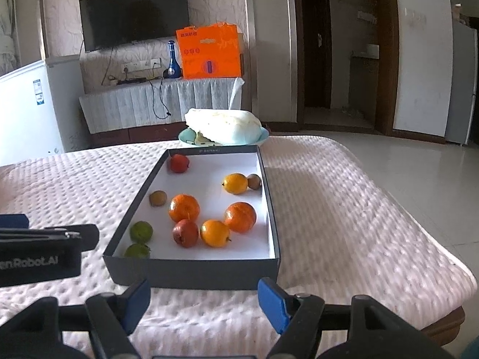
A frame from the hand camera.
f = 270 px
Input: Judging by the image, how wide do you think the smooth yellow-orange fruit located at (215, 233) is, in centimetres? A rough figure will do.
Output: roughly 3 centimetres
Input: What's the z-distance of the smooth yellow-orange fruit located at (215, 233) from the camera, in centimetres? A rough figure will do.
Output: About 30 centimetres.
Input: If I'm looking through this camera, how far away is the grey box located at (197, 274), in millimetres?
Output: I'd estimate 250 millimetres.
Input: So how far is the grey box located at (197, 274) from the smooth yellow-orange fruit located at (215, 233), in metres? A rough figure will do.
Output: Looks like 0.07 metres.
